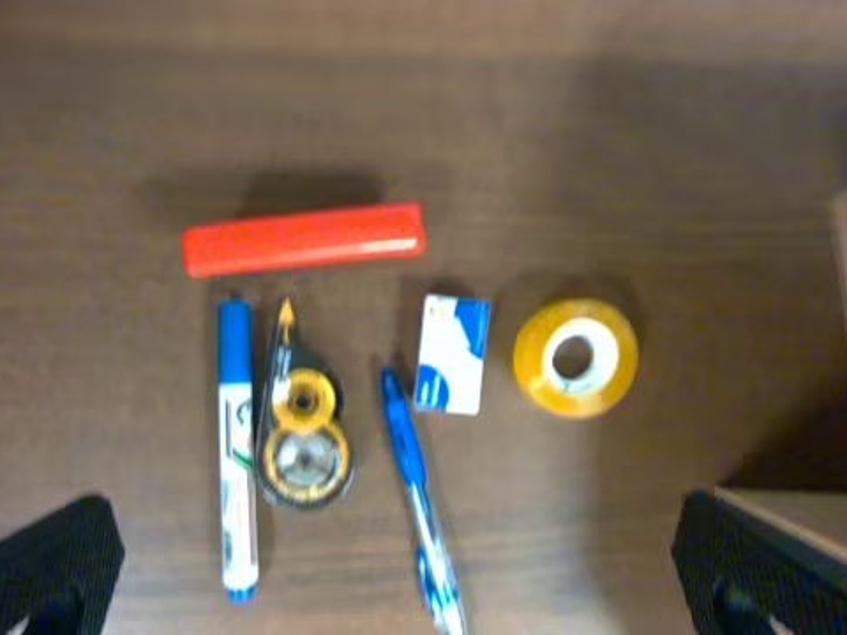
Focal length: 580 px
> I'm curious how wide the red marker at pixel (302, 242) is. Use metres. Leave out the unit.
0.024
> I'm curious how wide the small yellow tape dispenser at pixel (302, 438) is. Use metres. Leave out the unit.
0.038
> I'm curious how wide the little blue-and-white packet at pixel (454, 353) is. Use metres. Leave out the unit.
0.031
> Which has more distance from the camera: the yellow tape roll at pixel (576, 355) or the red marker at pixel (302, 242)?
yellow tape roll
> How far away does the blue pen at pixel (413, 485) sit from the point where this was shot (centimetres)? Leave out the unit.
27.7
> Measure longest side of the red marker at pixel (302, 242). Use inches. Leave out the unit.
4.1
